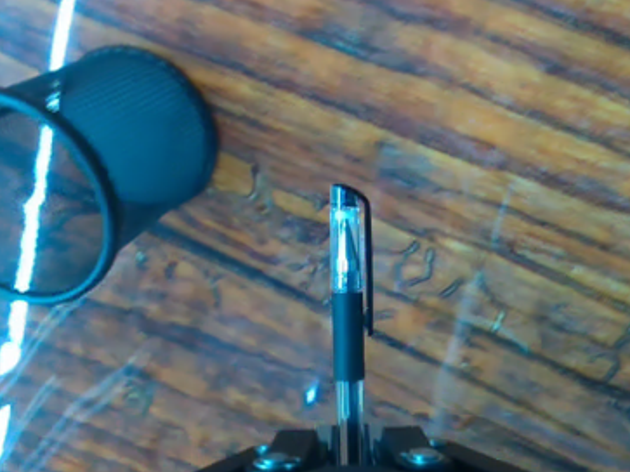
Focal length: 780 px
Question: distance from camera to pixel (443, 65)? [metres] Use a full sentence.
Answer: Seen from the camera, pixel (443, 65) lies at a depth of 0.330 metres.

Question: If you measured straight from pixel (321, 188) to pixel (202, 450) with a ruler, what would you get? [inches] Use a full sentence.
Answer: Going straight from pixel (321, 188) to pixel (202, 450) covers 7.5 inches.

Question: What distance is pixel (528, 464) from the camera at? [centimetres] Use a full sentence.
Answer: Along the camera's viewing axis, pixel (528, 464) is 40.0 centimetres out.

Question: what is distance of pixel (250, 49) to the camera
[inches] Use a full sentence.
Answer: Relative to the camera, pixel (250, 49) sits at a depth of 14.0 inches.

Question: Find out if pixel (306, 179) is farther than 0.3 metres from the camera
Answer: yes

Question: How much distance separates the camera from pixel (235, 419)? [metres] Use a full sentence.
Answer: The estimated depth of pixel (235, 419) from the camera is 0.451 metres.

